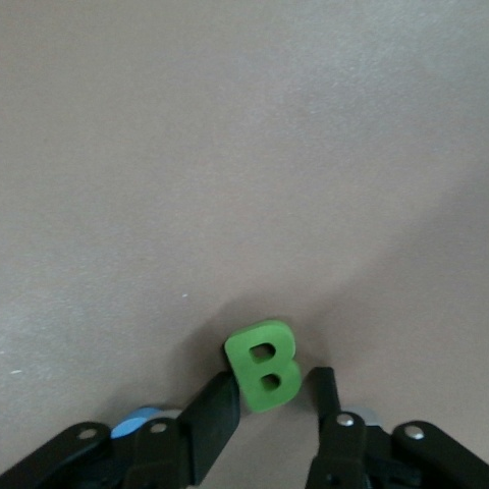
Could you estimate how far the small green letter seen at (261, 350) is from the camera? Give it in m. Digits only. 0.150
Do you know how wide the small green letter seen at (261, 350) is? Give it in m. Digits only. 0.023
